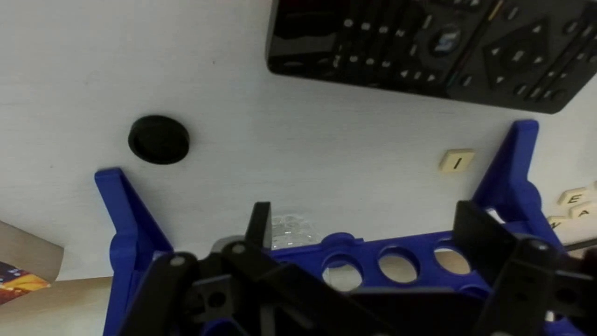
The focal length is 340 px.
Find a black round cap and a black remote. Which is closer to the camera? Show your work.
Black round cap: at (158, 140), depth ≈ 19.4 cm
Black remote: at (419, 52), depth ≈ 15.0 cm
Compare the depths: 15.0 < 19.4
Closer to the camera: black remote
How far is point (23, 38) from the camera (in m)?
0.148
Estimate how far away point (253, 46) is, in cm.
16.4
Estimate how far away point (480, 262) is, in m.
0.138
